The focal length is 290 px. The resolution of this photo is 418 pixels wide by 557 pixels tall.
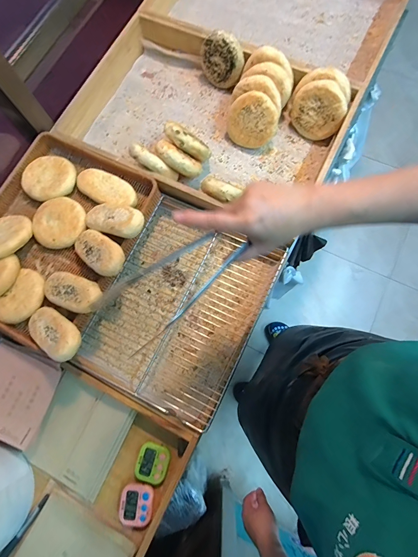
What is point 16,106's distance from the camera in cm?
57.8

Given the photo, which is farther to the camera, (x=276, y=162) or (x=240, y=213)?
(x=276, y=162)

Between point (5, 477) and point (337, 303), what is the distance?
1.34 m

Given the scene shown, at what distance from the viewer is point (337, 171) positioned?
759 mm

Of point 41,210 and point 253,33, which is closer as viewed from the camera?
point 41,210

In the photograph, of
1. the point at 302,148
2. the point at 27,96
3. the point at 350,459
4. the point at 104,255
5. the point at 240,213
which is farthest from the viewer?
the point at 302,148

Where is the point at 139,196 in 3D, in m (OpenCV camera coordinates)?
(-0.155, -0.183, 0.649)

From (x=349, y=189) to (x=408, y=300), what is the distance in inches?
53.90

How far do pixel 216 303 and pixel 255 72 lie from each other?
1.744 feet

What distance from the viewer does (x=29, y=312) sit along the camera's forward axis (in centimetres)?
55.6

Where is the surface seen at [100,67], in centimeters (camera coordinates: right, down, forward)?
(-27.9, -53.9, 74.8)

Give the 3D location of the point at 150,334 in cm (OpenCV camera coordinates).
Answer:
(-12.5, 11.9, 62.3)

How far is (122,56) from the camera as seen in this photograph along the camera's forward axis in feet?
2.56

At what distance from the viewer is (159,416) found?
54.6cm

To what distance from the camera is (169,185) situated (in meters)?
0.62

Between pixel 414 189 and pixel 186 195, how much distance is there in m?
0.42

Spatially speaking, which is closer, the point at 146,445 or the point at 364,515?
the point at 364,515

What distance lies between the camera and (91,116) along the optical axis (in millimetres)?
766

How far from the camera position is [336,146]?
614mm

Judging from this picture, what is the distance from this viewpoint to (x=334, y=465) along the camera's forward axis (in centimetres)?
26.6

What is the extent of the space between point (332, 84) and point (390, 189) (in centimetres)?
44.9

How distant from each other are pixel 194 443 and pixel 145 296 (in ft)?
1.00

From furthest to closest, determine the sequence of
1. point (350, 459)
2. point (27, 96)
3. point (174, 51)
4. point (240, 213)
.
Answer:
1. point (174, 51)
2. point (27, 96)
3. point (240, 213)
4. point (350, 459)
